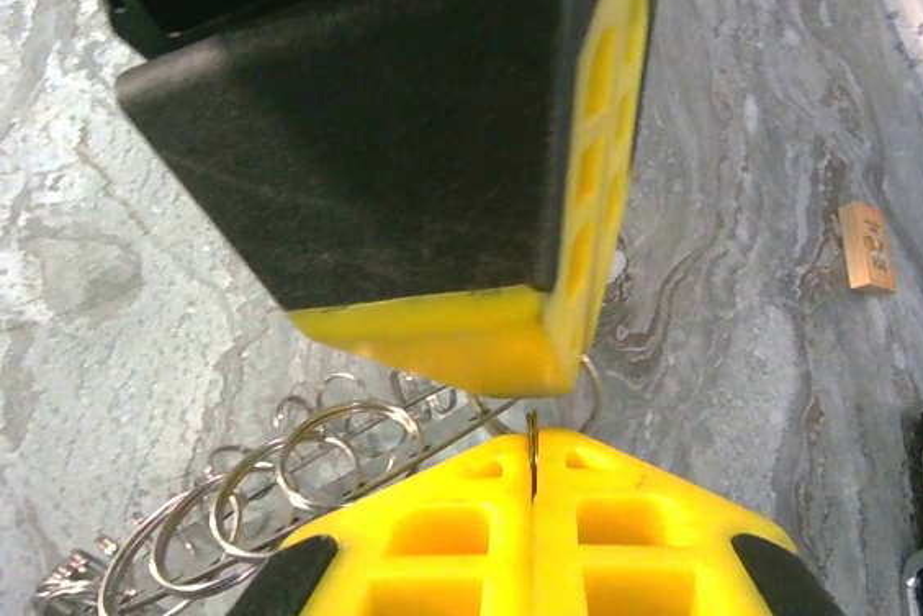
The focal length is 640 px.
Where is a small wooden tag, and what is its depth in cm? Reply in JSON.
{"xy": [868, 251], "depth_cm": 41.8}
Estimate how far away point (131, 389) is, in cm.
20.3
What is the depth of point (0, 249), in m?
0.199
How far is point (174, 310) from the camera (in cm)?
21.7
